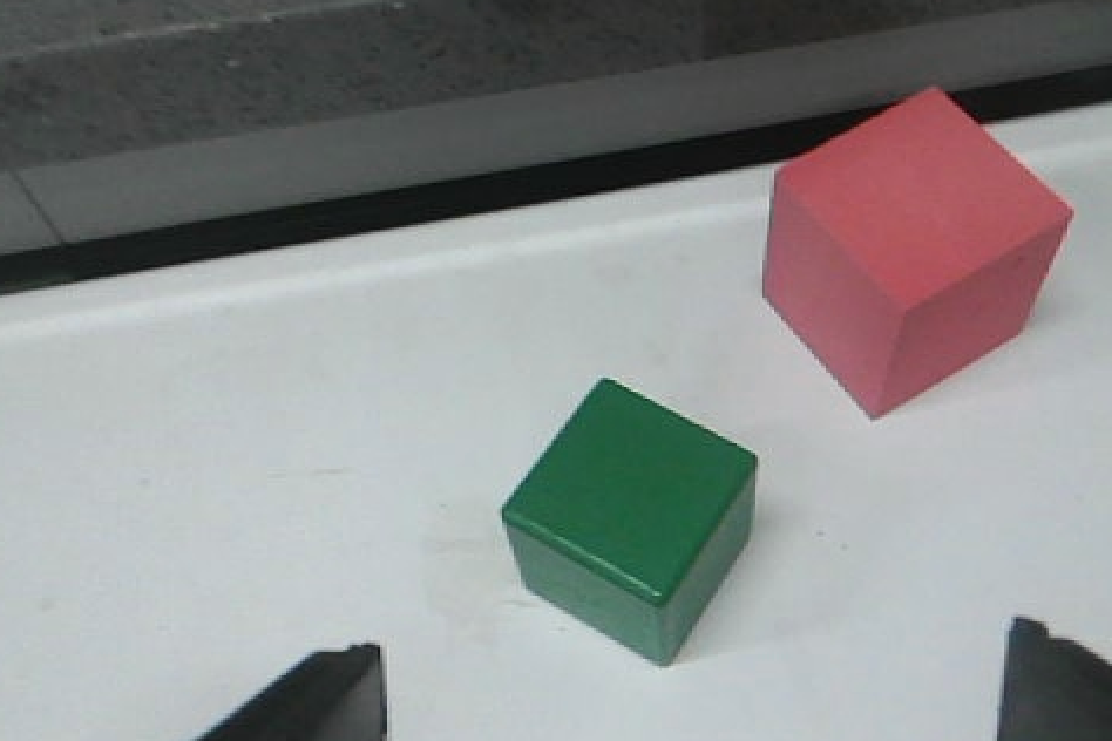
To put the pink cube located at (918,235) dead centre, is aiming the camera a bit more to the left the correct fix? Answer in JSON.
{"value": "no"}
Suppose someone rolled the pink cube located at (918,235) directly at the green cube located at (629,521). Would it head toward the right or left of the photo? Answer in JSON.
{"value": "left"}
